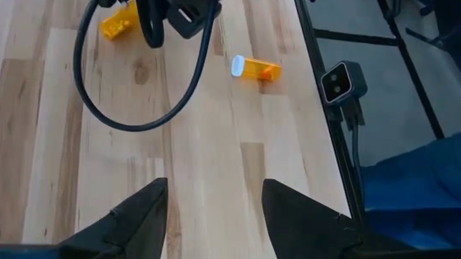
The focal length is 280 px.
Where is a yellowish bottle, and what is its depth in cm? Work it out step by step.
Position in the image: (250, 68)
Opposite edges: (231, 65), (280, 71)
Span in pixels = sqrt((280 - 231)**2 + (71 - 65)**2) = 49 px
True span ~ 6.7 cm
Depth = focal length * true span / span in pixels = 280 * 6.7 / 49 = 38.3 cm
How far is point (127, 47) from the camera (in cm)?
34.4
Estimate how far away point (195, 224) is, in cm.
28.8
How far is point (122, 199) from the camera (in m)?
0.280
